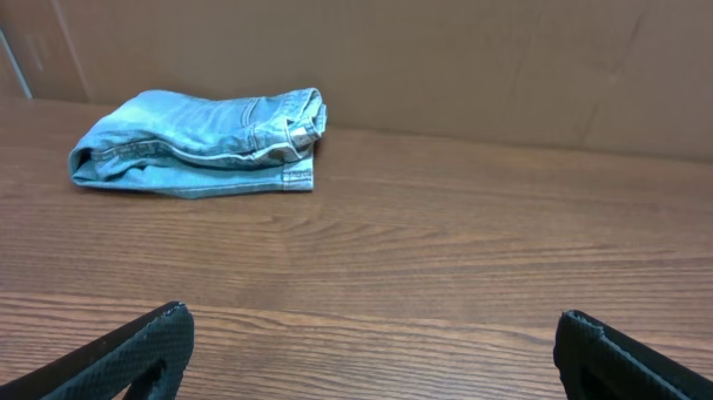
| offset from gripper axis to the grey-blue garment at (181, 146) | 8.4 inches left / 2.6 inches down. |
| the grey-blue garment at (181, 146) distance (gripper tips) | 15.3 inches. |
